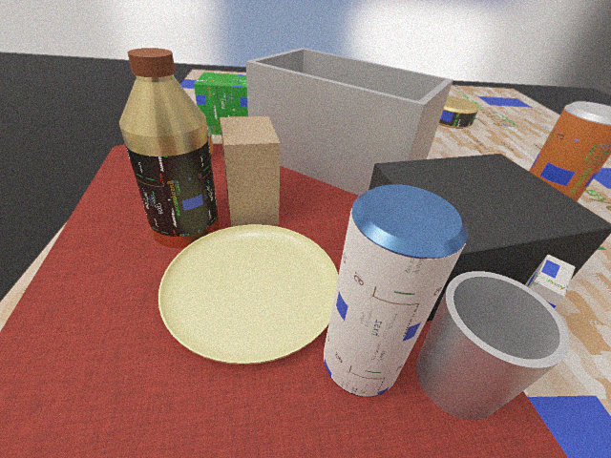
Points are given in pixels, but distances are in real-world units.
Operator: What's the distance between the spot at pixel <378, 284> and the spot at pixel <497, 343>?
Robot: 13.4cm.
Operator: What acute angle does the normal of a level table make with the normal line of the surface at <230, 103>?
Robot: 90°.
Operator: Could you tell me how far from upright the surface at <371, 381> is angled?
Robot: 0°.
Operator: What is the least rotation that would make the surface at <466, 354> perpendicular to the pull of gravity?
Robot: 88°.
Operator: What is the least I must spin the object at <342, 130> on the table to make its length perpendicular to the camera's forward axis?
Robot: 32°.
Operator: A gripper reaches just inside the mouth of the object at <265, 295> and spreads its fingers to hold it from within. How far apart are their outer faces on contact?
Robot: 14.3cm.
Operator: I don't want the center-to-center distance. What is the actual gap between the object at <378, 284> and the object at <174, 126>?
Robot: 15.4cm.
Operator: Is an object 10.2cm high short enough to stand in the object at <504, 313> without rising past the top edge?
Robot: No.
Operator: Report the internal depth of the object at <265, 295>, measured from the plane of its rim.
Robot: 0.9cm.
